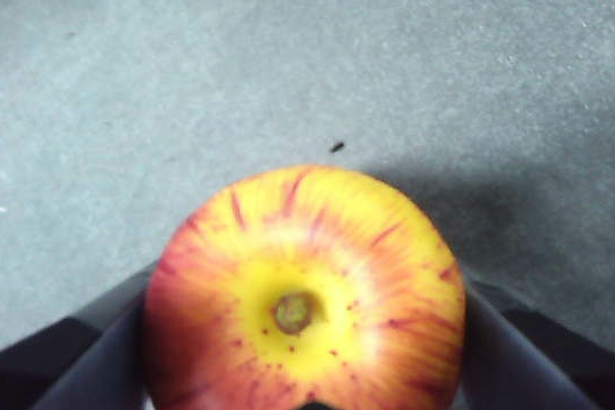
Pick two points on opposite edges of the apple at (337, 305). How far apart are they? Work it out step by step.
Actual size ~ 6.0 cm
Opposite edges: (145, 305), (464, 305)
Size in pixels = 464 - 145 = 319 px
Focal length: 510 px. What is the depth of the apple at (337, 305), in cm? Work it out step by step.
Distance = focal length * actual size / size in pixels = 510 * 6.0 / 319 = 9.6 cm
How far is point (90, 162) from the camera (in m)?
0.167
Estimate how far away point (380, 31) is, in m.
0.161
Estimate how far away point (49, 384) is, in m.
0.076
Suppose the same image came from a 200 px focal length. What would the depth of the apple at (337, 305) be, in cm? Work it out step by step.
Distance = focal length * actual size / size in pixels = 200 * 6.0 / 319 = 3.8 cm
